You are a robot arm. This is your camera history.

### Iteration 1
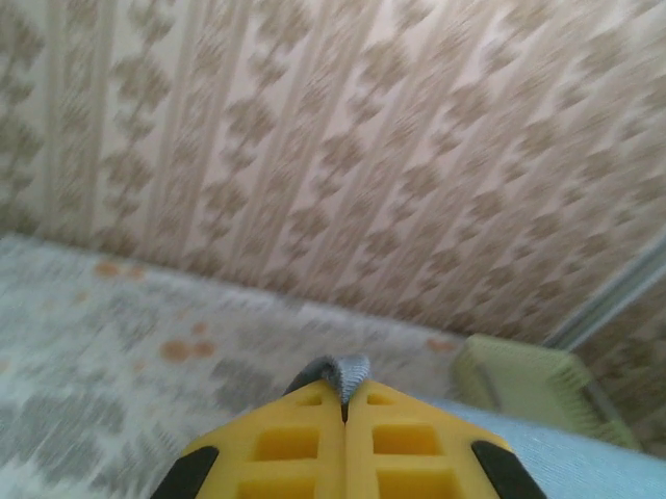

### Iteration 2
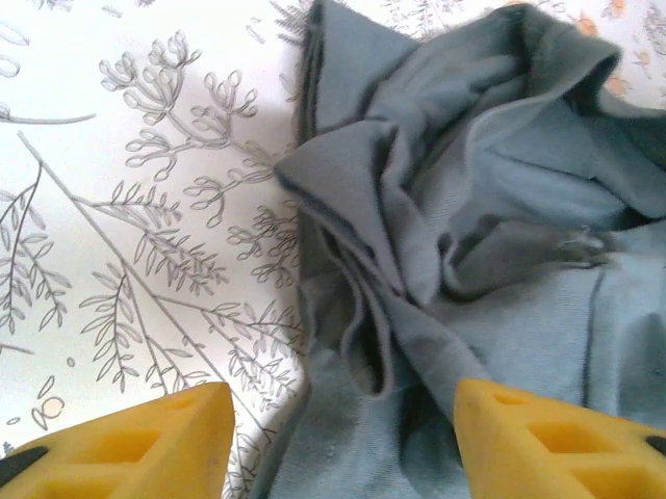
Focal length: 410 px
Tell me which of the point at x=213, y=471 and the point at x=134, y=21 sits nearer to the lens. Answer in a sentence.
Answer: The point at x=213, y=471 is closer.
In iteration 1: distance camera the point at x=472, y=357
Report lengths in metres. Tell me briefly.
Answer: 0.74 m.
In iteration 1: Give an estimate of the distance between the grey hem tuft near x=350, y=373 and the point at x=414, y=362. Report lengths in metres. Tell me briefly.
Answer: Best guess: 0.72 m.
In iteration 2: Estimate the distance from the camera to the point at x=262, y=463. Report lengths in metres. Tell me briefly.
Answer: 0.14 m from the camera.
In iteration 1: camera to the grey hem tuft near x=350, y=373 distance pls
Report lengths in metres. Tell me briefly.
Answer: About 0.09 m from the camera.
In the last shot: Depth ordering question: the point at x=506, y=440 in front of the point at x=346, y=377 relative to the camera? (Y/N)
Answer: Y.
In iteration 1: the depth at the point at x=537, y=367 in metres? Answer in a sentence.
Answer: The depth is 0.86 m.
